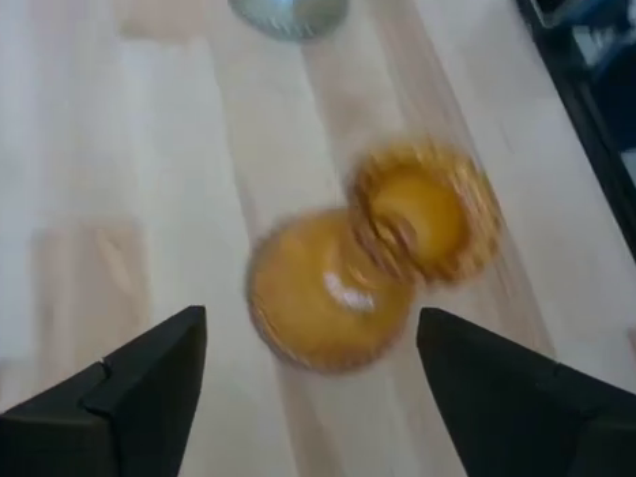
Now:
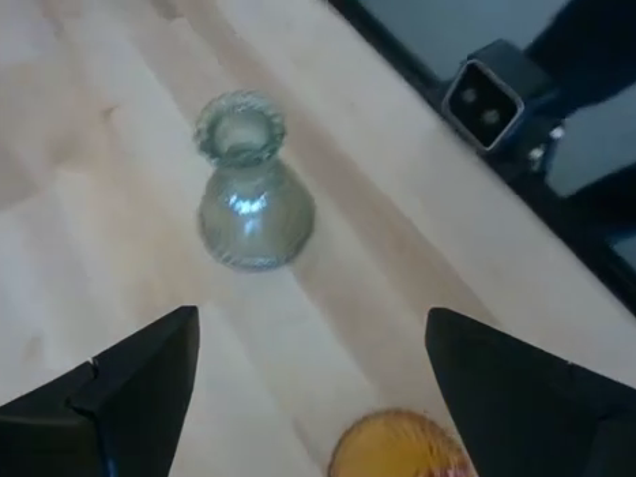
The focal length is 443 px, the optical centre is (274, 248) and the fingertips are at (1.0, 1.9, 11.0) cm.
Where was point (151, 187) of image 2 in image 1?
out of view
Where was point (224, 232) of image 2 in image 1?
out of view
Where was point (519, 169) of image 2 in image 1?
[570, 63]
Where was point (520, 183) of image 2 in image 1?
[565, 79]
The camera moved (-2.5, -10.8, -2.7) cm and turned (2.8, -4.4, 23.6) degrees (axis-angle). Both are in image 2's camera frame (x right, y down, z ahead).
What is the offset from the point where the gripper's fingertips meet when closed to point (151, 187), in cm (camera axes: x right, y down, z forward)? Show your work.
In image 1: out of view, so can't triangulate
Depth ≈ 31.3 cm
Right of the camera = (x - centre x) · depth / focal length = (151 - 274) · 31.3 / 443 = -8.7 cm
Down from the camera = (y - centre y) · depth / focal length = (187 - 248) · 31.3 / 443 = -4.3 cm
Offset = (right, down, depth) - fingertips = (-8.7, -4.3, 31.3) - (1.0, 1.9, 11.0) = (-9.7, -6.2, 20.3) cm
Is that point where the fingertips would close? no
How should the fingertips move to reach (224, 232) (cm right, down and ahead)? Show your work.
In image 1: out of view, so can't triangulate
Depth ≈ 26.5 cm
Right of the camera = (x - centre x) · depth / focal length = (224 - 274) · 26.5 / 443 = -3.0 cm
Down from the camera = (y - centre y) · depth / focal length = (232 - 248) · 26.5 / 443 = -1.0 cm
Offset = (right, down, depth) - fingertips = (-3.0, -1.0, 26.5) - (1.0, 1.9, 11.0) = (-4.0, -2.9, 15.5) cm
Is that point where the fingertips would close? no
